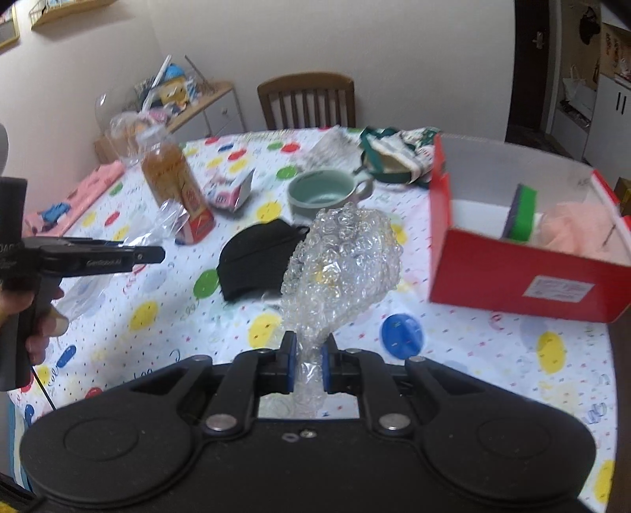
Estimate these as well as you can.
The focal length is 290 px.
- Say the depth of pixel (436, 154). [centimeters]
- about 33.8 cm
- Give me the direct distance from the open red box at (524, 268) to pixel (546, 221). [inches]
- about 5.2 in
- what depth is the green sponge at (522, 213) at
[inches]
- about 10.7 in
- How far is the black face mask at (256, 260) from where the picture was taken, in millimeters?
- about 336 mm
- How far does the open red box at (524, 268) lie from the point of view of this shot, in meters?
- about 0.213 m
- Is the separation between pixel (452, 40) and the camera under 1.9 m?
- yep
